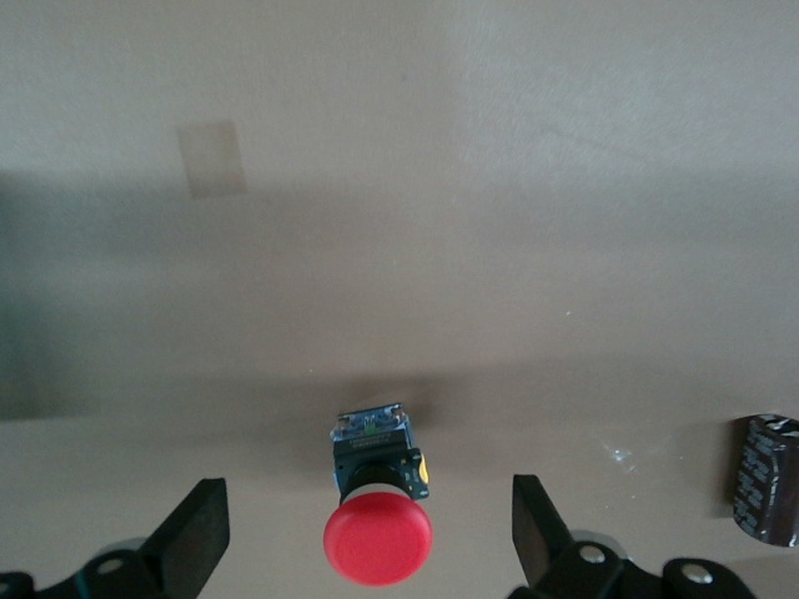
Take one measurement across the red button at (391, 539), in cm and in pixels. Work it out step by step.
True span ≈ 3.8 cm
Edge pixels: (323, 539), (432, 539)
Span in the image = 432 - 323 = 109 px
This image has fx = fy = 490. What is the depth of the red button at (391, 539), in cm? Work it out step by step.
Distance from the camera = focal length × true span / span in the image = 490 × 3.8 / 109 = 17.1 cm
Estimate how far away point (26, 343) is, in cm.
21.3
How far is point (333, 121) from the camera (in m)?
0.199
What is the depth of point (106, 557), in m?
0.104
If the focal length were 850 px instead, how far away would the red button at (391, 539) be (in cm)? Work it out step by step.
Distance from the camera = focal length × true span / span in the image = 850 × 3.8 / 109 = 29.6 cm
